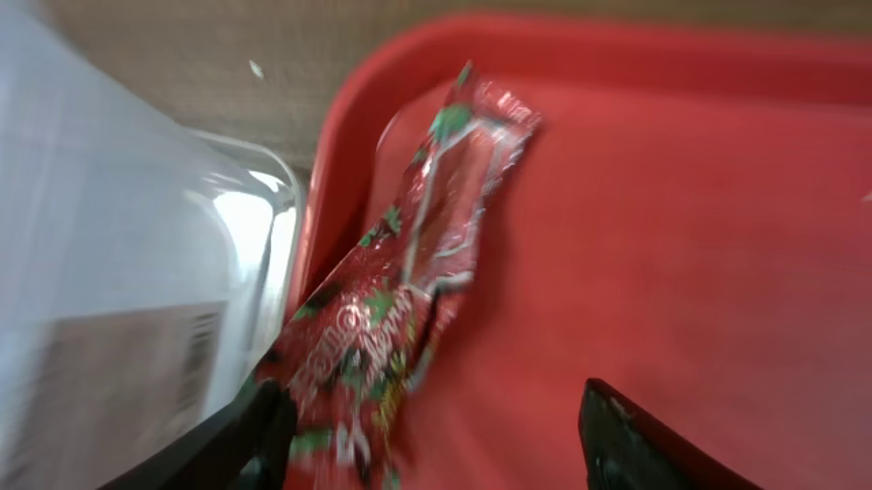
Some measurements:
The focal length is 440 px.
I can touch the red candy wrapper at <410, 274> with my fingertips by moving 0.7 cm to the left, 0.4 cm up and 4.8 cm forward.
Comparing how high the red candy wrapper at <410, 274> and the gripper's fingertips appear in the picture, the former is higher.
